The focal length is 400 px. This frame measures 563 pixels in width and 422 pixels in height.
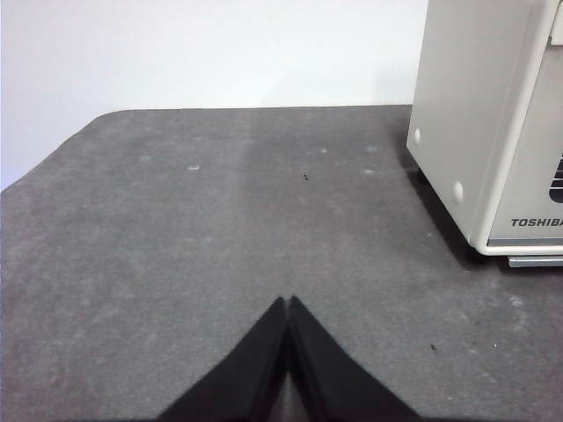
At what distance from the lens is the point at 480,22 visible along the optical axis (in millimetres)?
285

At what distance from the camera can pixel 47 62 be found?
2.157 feet

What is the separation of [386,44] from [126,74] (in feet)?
1.44

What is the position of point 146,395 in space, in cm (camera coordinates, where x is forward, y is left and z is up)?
(23.8, 8.4, -10.9)

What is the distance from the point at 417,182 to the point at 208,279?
0.27m

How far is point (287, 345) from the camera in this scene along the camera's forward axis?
0.362 feet

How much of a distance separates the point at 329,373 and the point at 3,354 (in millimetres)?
278

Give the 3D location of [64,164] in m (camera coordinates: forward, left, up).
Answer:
(0.519, 0.288, 0.060)

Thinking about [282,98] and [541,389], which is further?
[282,98]

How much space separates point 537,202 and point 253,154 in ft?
1.14

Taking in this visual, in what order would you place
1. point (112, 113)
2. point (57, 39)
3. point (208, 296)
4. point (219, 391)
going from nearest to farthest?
point (219, 391)
point (208, 296)
point (57, 39)
point (112, 113)

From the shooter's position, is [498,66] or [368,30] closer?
[498,66]

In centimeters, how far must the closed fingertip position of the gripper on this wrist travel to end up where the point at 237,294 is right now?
19.4

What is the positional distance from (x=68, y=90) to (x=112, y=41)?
11.7 centimetres

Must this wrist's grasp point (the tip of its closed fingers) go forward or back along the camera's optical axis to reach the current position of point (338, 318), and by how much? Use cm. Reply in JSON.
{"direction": "forward", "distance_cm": 16.4}

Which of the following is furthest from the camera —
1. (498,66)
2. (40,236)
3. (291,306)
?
(40,236)

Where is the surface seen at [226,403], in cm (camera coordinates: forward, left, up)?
(7.1, 1.1, -3.4)

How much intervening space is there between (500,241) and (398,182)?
0.575ft

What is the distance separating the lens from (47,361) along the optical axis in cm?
25.9

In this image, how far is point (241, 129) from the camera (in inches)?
24.62

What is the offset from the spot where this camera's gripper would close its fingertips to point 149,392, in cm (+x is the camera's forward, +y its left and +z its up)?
(11.6, 8.3, -7.8)

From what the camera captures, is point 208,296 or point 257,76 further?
point 257,76

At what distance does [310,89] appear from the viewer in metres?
0.70

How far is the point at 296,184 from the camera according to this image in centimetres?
46.4

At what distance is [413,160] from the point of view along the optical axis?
514 mm

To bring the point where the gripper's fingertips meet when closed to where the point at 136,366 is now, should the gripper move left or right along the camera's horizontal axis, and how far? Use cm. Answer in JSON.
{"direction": "left", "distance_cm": 9.7}

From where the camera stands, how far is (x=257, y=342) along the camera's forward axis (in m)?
0.09
